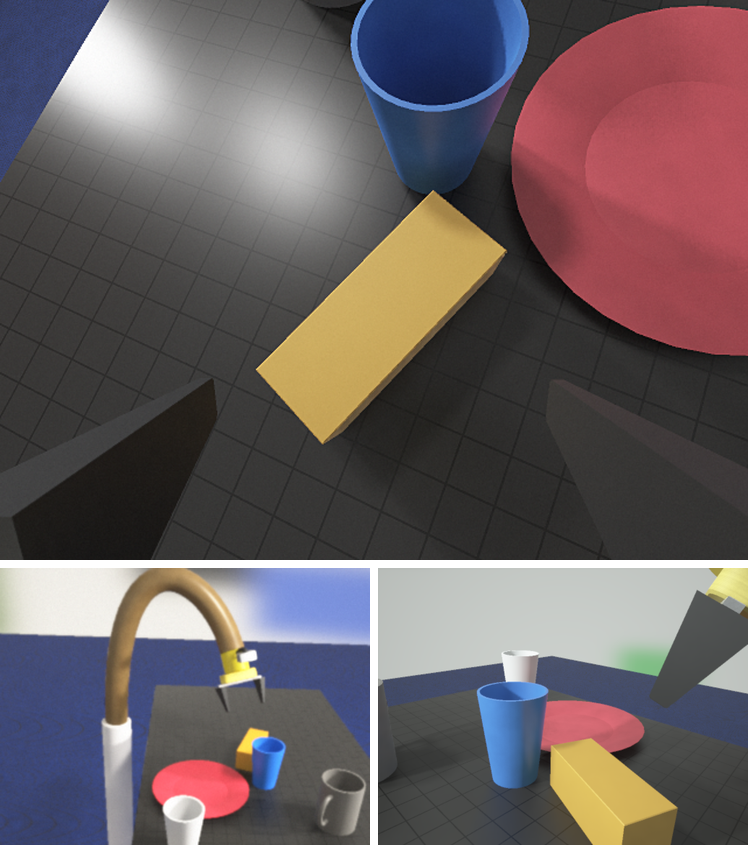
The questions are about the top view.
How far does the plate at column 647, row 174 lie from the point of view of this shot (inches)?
10.9
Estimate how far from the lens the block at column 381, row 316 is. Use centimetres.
22.5
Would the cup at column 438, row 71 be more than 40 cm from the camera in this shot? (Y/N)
N
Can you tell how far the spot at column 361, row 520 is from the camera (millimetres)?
254
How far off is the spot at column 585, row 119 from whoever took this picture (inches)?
11.3
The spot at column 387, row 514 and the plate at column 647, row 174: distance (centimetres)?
27.4
